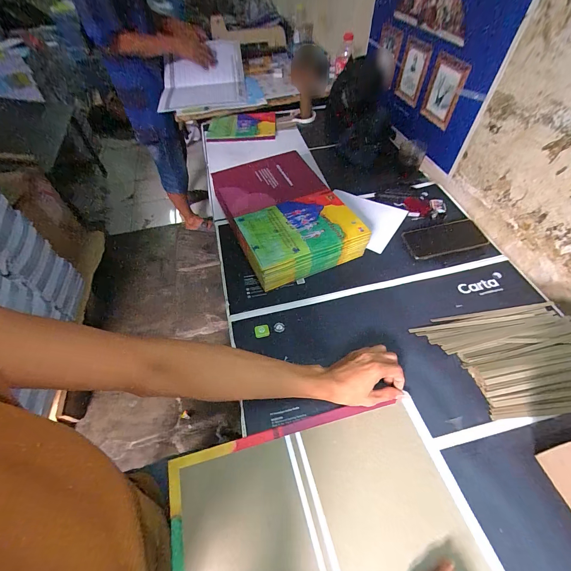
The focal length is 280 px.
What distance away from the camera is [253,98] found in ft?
4.04

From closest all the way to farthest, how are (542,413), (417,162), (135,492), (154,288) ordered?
(135,492)
(542,413)
(417,162)
(154,288)

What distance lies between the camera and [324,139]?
1.46m

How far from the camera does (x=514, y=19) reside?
2.117 feet

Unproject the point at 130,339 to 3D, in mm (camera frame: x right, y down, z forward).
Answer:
(-180, 63, 329)

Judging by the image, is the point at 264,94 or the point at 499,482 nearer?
the point at 499,482

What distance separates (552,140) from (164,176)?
5.201 ft

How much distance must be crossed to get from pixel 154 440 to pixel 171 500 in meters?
0.96

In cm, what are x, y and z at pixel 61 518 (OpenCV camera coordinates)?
(-20.5, 21.4, 26.0)

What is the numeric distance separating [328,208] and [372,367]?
367 mm

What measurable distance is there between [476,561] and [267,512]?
0.26 metres

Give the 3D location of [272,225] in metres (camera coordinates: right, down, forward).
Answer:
(-0.028, -0.127, 0.601)

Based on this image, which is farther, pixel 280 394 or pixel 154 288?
pixel 154 288

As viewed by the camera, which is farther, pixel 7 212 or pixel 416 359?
pixel 7 212

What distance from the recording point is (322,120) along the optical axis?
4.439 feet

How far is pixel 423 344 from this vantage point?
51.4 centimetres

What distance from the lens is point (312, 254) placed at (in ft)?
1.83

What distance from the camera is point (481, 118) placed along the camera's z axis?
74.5cm

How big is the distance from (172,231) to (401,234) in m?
1.77

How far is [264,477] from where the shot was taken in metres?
0.40

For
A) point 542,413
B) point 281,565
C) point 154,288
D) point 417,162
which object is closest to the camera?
point 281,565

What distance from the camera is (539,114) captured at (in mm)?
609

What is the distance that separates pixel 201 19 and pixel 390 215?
1.19m
